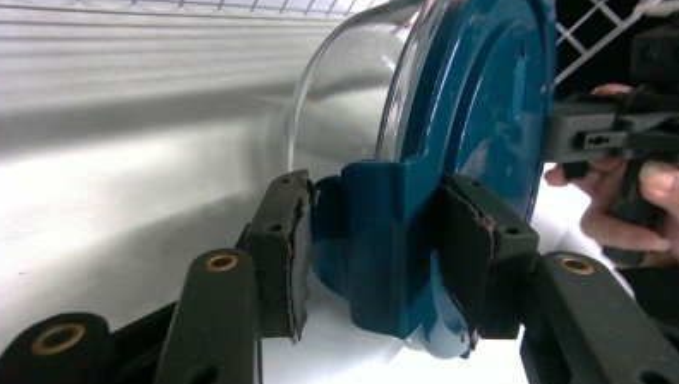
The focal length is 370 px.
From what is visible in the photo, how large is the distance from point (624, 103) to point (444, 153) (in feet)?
0.659

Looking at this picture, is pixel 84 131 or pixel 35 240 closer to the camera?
pixel 35 240

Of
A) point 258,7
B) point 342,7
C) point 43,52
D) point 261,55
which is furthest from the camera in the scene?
point 342,7

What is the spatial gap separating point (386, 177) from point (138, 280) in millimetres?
91

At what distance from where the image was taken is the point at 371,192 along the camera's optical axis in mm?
94

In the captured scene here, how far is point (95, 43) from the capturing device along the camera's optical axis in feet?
0.544

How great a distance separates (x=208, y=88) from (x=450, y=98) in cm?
13.6

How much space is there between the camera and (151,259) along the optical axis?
0.425 feet

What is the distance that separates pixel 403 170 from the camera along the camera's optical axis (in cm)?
8.9

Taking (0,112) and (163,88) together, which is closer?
(0,112)

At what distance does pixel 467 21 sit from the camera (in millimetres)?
94

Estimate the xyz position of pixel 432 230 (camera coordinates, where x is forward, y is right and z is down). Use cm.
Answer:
(10.1, 2.5, 1.1)

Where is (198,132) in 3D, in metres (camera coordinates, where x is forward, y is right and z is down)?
(0.170, -0.065, -0.027)

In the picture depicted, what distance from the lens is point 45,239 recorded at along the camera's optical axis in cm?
11.6

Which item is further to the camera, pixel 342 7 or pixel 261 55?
pixel 342 7

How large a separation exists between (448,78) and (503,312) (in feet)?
0.185

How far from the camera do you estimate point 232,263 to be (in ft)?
0.230

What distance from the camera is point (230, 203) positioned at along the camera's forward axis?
0.160 metres

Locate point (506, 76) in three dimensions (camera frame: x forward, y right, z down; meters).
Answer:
(0.149, 0.068, -0.047)

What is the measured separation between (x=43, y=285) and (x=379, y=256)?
0.326ft

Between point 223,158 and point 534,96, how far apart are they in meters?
0.149

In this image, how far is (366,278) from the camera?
0.101 meters

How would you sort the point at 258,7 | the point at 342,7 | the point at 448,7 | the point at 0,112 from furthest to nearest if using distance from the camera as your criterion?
the point at 342,7
the point at 258,7
the point at 0,112
the point at 448,7
